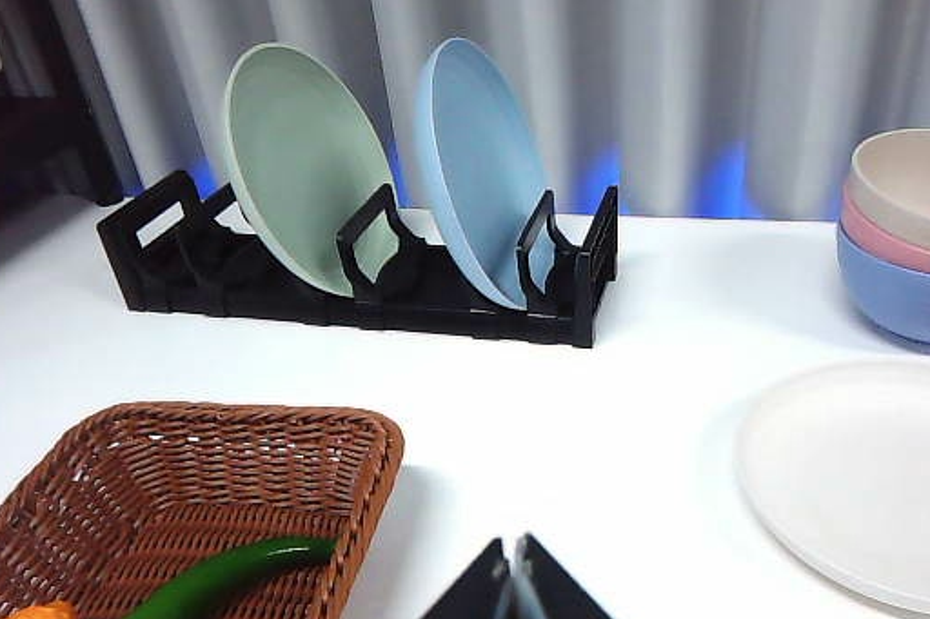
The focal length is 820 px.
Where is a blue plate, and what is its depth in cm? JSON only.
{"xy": [484, 158], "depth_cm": 62.6}
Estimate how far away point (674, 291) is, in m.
0.679
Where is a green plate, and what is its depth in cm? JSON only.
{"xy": [309, 158], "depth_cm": 66.4}
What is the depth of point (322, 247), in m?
0.654
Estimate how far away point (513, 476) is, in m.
0.511
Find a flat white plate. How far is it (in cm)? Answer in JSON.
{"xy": [918, 485], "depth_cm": 47.2}
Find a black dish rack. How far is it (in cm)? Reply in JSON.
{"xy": [375, 285], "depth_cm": 65.7}
